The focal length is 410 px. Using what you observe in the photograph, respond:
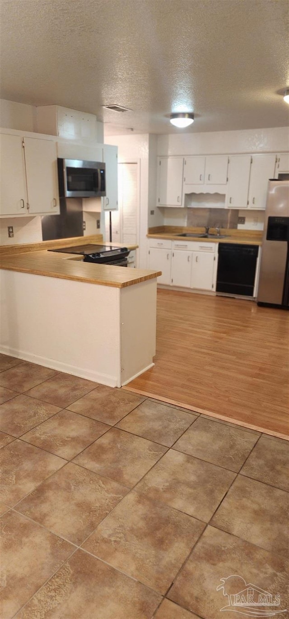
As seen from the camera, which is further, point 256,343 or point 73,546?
point 256,343

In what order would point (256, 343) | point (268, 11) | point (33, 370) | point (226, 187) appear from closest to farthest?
point (268, 11)
point (33, 370)
point (256, 343)
point (226, 187)

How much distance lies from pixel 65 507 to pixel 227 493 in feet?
2.84

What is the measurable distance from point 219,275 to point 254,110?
2.46 m

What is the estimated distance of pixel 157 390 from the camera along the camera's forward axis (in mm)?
3342

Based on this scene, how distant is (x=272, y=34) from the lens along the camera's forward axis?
96.2 inches

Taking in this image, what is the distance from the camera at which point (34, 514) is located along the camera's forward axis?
2.06 metres

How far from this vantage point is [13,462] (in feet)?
8.02

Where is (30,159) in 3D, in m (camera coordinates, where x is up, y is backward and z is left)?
(1.50, -4.09, 1.14)

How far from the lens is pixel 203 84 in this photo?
11.6 feet

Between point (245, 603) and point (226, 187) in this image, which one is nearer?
point (245, 603)

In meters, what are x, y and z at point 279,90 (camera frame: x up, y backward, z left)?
(1.97, -3.67, -1.21)

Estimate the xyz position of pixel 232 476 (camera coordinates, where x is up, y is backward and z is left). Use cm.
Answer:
(-96, -236, -51)

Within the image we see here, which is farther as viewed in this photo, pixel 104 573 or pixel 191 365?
pixel 191 365

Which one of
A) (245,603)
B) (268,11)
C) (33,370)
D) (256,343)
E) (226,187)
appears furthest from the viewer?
(226,187)

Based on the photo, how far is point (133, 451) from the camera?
2551 mm

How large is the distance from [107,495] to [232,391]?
1.53 meters

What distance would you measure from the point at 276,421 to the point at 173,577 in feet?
4.92

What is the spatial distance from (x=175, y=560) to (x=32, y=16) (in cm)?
286

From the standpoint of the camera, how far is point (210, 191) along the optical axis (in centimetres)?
659

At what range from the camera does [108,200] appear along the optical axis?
5391 mm

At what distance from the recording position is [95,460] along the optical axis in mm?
2467

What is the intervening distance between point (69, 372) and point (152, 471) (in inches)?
59.8
